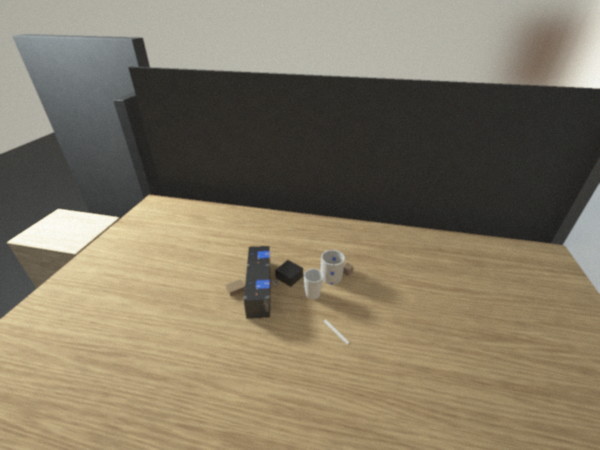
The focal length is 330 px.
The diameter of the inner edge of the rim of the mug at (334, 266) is 7 cm.
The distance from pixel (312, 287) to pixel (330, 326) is 12 cm.
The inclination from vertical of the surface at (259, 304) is 1°.
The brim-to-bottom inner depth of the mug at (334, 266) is 8 cm.
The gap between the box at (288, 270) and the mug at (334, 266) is 6 cm.
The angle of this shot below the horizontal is 35°.
